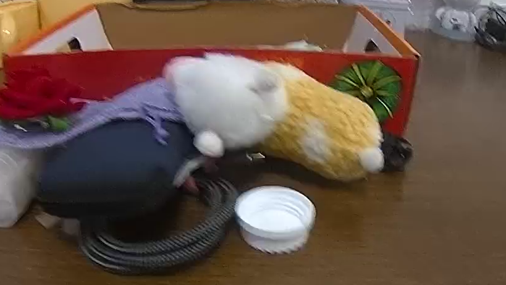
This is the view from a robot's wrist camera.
**Question:** the cardboard box located at (140, 50) vs the white cap located at (274, 214), which is further away
**Answer:** The cardboard box

**Question:** How much is the width of the white cap located at (274, 214)? I need it in cm.
**Answer:** About 4.0 cm

**Question:** Find the real distance, not the image one, between the cardboard box located at (140, 50) and the white cap located at (274, 214). I need it in cm.
**Answer:** About 16.5 cm

